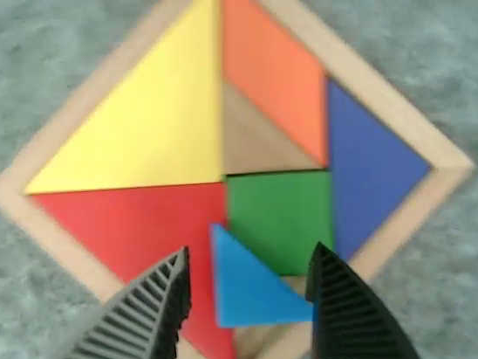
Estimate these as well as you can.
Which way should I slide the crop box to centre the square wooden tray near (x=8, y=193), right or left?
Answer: left
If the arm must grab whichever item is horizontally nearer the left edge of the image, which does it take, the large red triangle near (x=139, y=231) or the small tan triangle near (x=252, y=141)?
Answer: the large red triangle
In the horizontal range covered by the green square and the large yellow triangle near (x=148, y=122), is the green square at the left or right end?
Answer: right
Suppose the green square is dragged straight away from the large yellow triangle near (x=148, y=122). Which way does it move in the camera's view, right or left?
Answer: right
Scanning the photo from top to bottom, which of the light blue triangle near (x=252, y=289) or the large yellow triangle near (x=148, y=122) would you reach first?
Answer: the large yellow triangle
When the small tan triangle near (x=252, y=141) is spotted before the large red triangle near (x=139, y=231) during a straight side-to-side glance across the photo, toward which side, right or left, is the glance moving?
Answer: left
